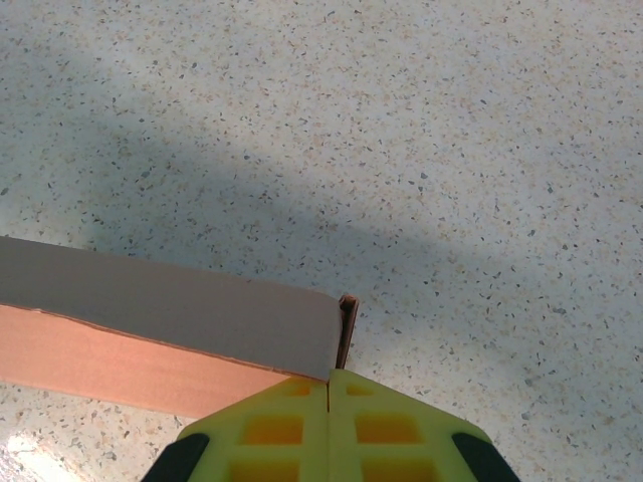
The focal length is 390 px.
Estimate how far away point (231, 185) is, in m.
0.240
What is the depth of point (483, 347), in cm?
21.3
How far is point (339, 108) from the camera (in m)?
0.255
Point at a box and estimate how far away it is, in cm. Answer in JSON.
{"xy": [159, 336], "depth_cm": 9.3}
